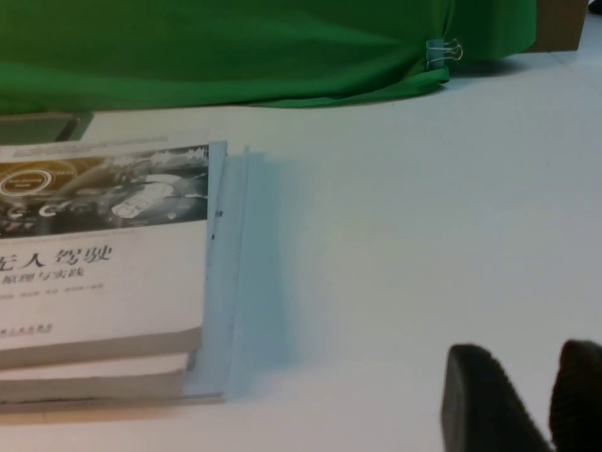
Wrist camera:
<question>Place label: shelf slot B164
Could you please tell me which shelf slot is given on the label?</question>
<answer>Shelf slot B164</answer>
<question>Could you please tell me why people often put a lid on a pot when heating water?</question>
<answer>A lid keeps the heat in, so the water boils sooner.</answer>
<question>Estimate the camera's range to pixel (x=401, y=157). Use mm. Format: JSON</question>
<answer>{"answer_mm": 448}</answer>
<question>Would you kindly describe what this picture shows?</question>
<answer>A small stack of books with Chinese text on the top cover sits at the left of a pale surface, with green cloth held by a clip behind it and dark gripper fingers at the lower right.</answer>
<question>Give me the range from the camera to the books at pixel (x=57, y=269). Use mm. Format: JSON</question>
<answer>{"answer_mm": 312}</answer>
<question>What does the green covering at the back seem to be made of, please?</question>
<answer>It seems to be made of fabric.</answer>
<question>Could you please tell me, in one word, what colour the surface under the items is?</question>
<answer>White</answer>
